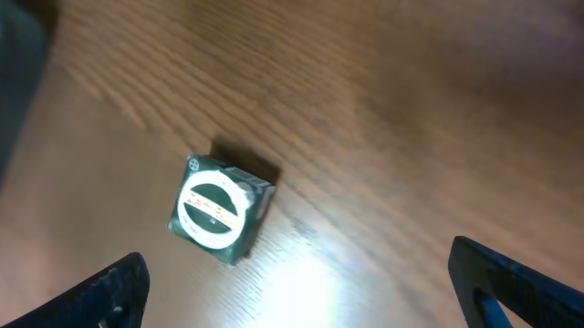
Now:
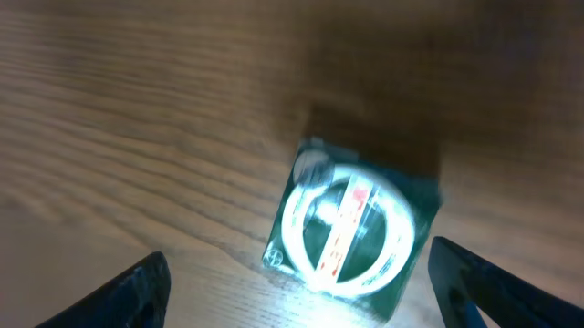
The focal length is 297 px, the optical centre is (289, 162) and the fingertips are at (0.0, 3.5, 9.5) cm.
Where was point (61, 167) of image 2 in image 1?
[160, 87]
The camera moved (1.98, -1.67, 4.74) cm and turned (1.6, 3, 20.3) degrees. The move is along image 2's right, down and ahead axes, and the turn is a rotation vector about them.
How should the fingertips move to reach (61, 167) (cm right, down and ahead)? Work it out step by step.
In image 1: (160, 87)
Lens distortion: small
With the camera's turn undone = (160, 87) rotated by (-1.6, -3, -20.3) degrees = (125, 147)
Parallax in x = 125 - 61 = 64 px
Pixels from centre = 125 - 289 = -164 px
Depth = (focal length · move right - pixels from centre · move ahead) / parallax = (297 · 1.98 - (-164) · 4.74) / 64 = (588.06 - (-777.36)) / 64 = 1365.42 / 64 = 21.3 cm
Right of the camera ≈ -16.6 cm
Down from the camera ≈ 0.3 cm
From the fingertips = (right, down, depth) - fingertips = (-16.6, 0.3, 21.3) - (0.0, 3.5, 9.5) = (-16.6, -3.2, 11.8) cm
Between the fingers? no
